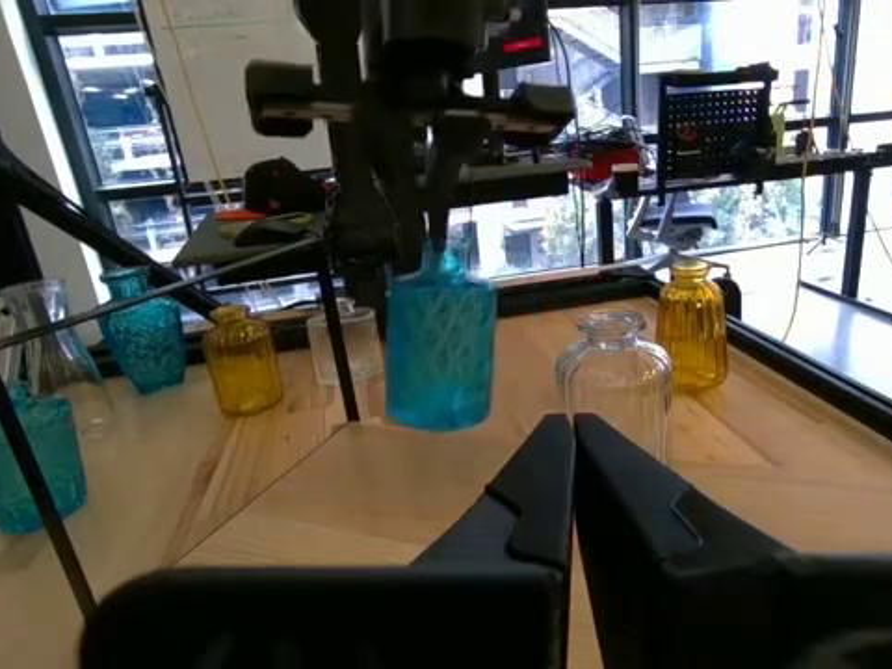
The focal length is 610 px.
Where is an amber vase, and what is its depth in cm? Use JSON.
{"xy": [236, 344], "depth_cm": 56.2}
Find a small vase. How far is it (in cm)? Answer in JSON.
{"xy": [142, 327], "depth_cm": 61.7}
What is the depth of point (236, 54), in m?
2.909
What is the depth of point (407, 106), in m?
0.332
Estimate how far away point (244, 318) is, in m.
0.577
